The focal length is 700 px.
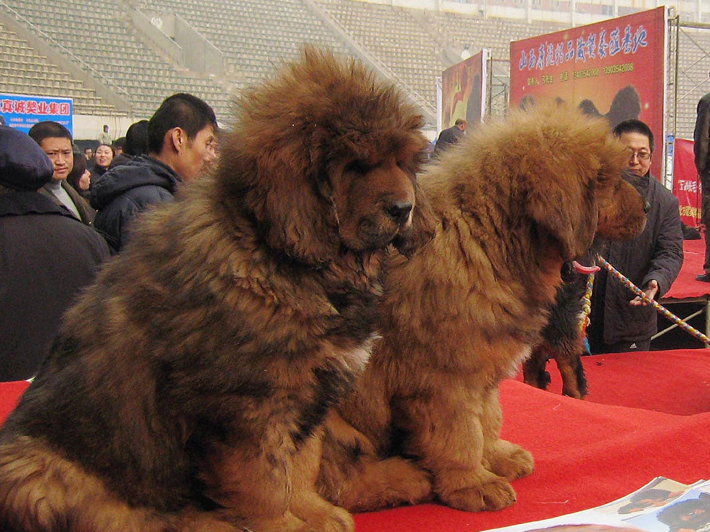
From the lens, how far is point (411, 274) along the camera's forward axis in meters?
2.39

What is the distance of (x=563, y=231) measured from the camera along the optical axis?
95.2 inches

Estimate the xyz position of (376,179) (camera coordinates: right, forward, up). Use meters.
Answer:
(0.06, 1.88, 0.23)

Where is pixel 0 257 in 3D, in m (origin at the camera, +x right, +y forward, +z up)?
(-1.86, 3.67, 0.04)

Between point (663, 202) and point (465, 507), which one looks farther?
point (663, 202)

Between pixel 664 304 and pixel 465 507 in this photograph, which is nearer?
pixel 465 507

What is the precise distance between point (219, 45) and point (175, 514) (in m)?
31.1

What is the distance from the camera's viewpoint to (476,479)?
2.44 meters

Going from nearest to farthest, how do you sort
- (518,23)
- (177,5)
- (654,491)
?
(654,491) < (177,5) < (518,23)

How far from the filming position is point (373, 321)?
2063 mm

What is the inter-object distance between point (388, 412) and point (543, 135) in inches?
44.9

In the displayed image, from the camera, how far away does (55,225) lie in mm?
3858

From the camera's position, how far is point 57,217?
3.90 metres

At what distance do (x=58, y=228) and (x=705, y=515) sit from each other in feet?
11.0

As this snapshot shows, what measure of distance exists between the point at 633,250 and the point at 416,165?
16.3 feet

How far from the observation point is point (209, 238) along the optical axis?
189 centimetres

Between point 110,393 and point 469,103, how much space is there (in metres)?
17.0

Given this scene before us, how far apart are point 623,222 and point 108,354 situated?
6.18ft

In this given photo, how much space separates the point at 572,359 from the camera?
5.19 meters

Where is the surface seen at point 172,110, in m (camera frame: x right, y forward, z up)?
(-1.13, 4.34, 0.96)

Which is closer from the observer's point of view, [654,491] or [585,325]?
[654,491]

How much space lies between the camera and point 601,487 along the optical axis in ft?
8.47

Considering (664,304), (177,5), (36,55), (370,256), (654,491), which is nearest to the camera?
(370,256)
